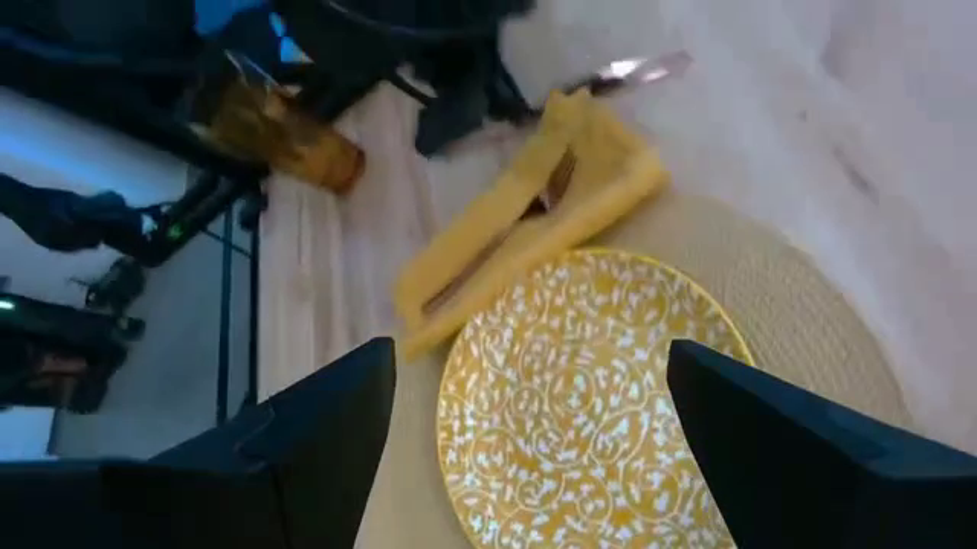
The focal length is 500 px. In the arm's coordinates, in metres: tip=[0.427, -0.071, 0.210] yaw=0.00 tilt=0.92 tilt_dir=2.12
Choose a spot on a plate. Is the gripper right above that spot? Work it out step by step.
Plate: pixel (588, 403)
Going straight down, the gripper lands at: (730, 433)
Gap right in the image ≈ -0.082 m
Gap up in the image ≈ 0.023 m
Image right, in the arm's axes = (cos(yaw), sin(yaw)) = (cos(0.00), sin(0.00)) = (1.000, 0.000)
Image up, in the arm's axes = (-sin(yaw), cos(yaw)) = (0.000, 1.000)
Move = gap right × image right + gap up × image up = -0.082 × (1.000, 0.000) + 0.023 × (0.000, 1.000) = (-0.082, 0.023) m
New position = tip + move = (0.427, -0.071) + (-0.082, 0.023) = (0.345, -0.048) m
Length of the move = √((-0.082)² + 0.023²) = 0.085 m
Lined up (within 0.02 m)? 0.085 ≥ 0.02, so no
